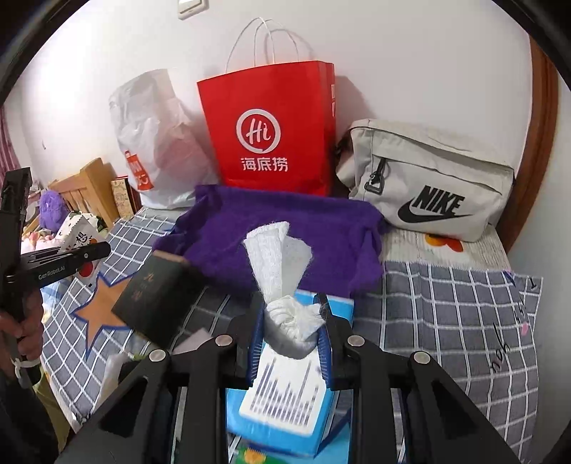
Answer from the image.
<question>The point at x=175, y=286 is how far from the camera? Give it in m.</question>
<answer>I'd estimate 0.253 m.</answer>
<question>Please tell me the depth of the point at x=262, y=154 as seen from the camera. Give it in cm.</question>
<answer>Depth: 37.6 cm.</answer>
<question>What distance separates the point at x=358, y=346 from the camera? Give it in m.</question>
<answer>It's about 0.073 m away.</answer>
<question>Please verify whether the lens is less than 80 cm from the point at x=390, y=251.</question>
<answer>Yes.</answer>
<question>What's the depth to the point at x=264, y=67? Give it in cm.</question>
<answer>Maybe 26.3 cm.</answer>
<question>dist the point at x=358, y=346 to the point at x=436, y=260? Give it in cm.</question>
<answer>My estimate is 31.6 cm.</answer>
